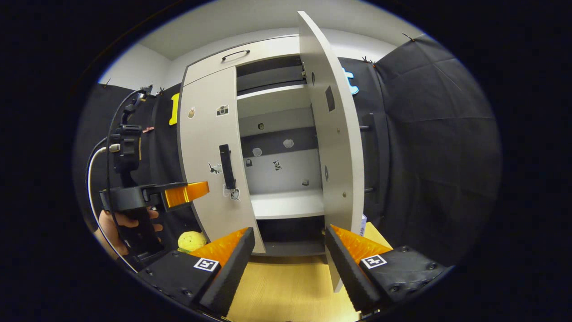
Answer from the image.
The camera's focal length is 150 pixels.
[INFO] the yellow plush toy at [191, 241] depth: 57.1 cm
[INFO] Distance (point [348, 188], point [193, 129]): 48.5 cm
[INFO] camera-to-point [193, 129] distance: 40.5 cm
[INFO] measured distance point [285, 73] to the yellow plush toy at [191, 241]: 110.0 cm
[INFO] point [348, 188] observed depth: 16.7 cm
